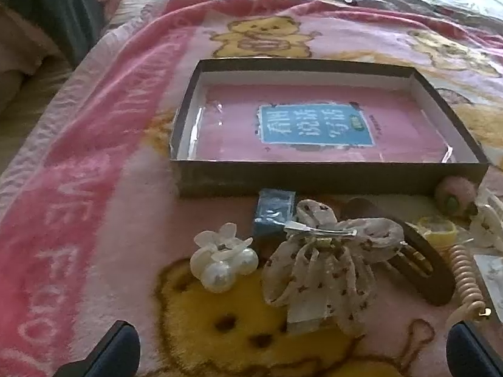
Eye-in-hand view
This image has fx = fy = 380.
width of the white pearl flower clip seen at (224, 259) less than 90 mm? yes
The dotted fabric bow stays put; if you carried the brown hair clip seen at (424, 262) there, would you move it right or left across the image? left
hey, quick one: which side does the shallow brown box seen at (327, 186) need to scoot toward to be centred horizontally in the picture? left
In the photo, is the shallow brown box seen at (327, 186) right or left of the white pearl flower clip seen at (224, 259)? right
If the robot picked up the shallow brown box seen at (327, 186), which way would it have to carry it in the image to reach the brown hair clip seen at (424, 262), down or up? down
